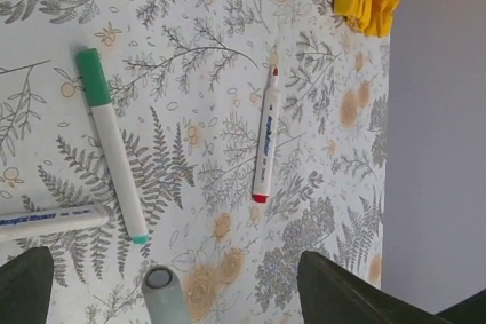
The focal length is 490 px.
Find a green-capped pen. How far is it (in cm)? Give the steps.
Location: (110, 145)
Edge pixels: (84, 49), (141, 243)
Span in the image = sqrt((141 - 84)^2 + (243 - 49)^2) = 202 px
True span ≈ 12.1 cm
Depth = focal length * true span / span in the image = 490 * 12.1 / 202 = 29.4 cm
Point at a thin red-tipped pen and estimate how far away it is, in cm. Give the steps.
Location: (264, 135)
Edge pixels: (259, 203), (276, 57)
Span in the image = sqrt((276 - 259)^2 + (203 - 57)^2) = 147 px
True span ≈ 12.5 cm
Depth = focal length * true span / span in the image = 490 * 12.5 / 147 = 41.7 cm
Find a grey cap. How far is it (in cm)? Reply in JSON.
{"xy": [166, 311], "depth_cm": 16.2}
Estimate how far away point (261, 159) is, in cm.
41.2
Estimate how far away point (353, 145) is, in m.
0.554
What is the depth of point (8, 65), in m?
0.243
